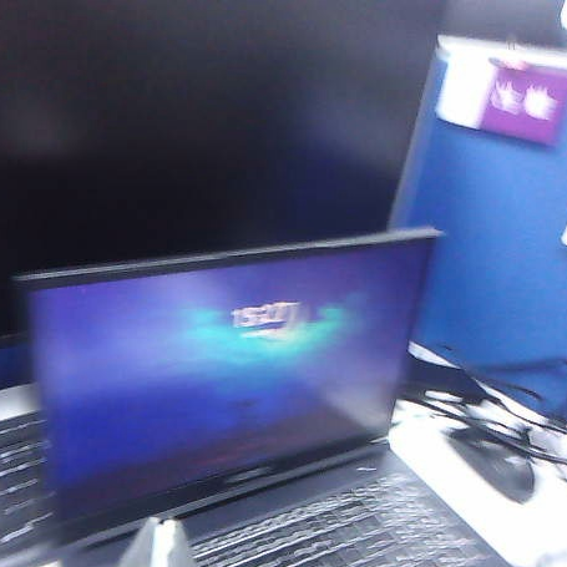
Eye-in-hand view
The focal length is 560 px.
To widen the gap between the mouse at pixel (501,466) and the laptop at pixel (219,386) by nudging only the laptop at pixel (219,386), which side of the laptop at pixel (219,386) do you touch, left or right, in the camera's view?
right

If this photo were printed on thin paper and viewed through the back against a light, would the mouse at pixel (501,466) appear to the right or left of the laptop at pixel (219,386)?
left

